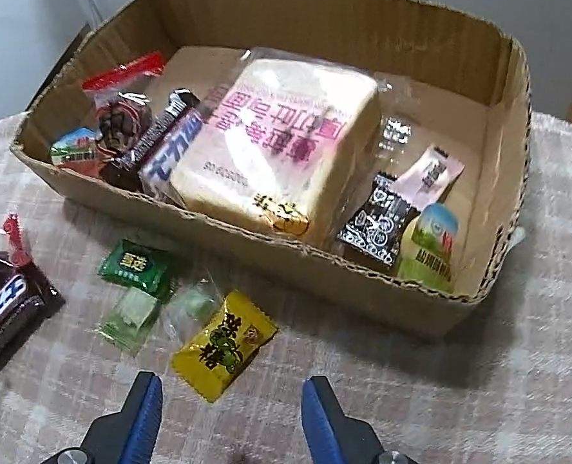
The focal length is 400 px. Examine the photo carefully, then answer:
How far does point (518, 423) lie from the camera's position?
0.471 feet

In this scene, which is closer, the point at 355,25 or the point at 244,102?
the point at 244,102

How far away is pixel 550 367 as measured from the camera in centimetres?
15.3

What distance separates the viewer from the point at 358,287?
0.138m

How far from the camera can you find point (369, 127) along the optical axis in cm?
19.8

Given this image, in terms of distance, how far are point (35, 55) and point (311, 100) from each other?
61.1 centimetres

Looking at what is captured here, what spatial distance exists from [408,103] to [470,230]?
0.088m

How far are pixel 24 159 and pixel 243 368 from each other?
161 mm

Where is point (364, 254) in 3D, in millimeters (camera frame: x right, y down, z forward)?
(36, 10, 178)

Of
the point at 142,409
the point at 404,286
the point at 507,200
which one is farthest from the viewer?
the point at 507,200

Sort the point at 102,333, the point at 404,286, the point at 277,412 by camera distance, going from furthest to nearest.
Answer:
the point at 102,333 → the point at 277,412 → the point at 404,286

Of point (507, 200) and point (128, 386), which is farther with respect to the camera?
point (128, 386)

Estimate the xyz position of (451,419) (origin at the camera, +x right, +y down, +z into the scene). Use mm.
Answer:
(76, 79, 150)

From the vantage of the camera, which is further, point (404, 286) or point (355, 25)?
point (355, 25)

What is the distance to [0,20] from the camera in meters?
0.445

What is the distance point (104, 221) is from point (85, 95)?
0.269 ft

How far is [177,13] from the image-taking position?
26.3 centimetres

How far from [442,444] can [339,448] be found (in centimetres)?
9.7

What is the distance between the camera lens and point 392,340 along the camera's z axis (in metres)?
0.171

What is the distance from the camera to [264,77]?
0.204m

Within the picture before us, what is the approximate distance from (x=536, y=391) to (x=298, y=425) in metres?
0.115

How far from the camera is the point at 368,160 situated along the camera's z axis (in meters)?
0.204

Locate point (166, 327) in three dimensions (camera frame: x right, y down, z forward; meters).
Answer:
(-0.059, 0.047, 0.186)
